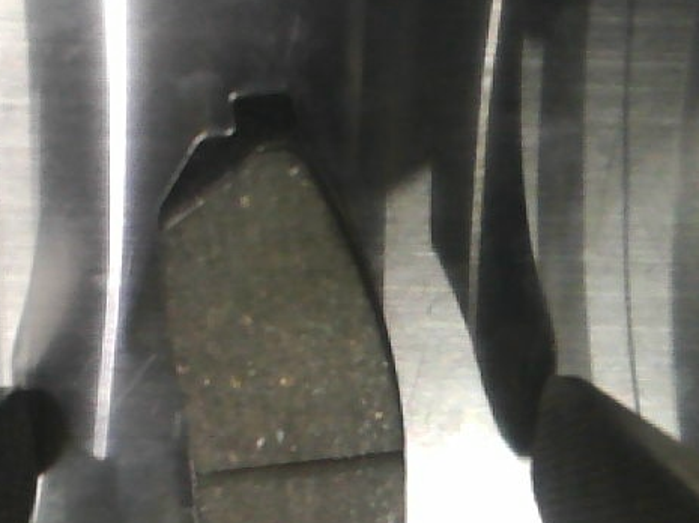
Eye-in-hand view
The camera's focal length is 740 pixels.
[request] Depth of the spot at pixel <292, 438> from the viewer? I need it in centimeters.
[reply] roughly 11.8 centimeters
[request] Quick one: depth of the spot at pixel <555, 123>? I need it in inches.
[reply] roughly 4.6 inches
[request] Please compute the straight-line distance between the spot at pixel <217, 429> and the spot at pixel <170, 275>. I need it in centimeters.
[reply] roughly 2.6 centimeters
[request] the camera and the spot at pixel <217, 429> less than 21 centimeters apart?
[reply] yes
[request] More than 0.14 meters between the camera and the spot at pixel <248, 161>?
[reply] no
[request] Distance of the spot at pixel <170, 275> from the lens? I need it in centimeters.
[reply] roughly 11.2 centimeters
